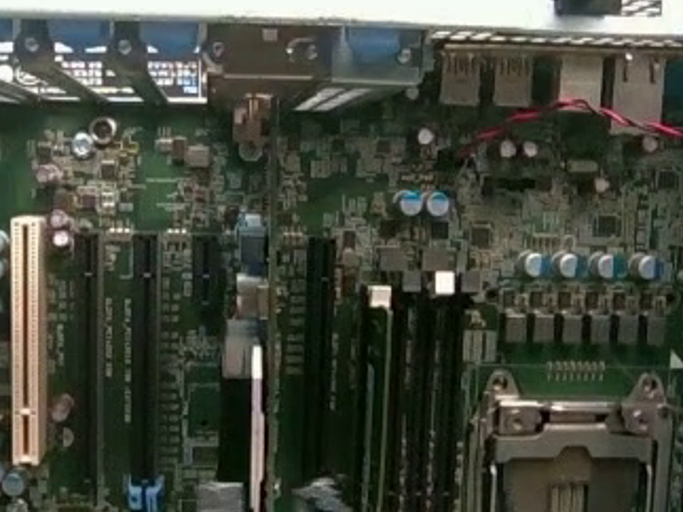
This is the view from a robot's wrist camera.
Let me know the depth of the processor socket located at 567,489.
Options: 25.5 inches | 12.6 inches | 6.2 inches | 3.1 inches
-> 12.6 inches
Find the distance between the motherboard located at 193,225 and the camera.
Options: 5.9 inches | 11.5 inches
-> 11.5 inches
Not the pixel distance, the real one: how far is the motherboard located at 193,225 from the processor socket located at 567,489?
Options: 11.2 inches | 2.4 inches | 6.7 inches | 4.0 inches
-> 6.7 inches
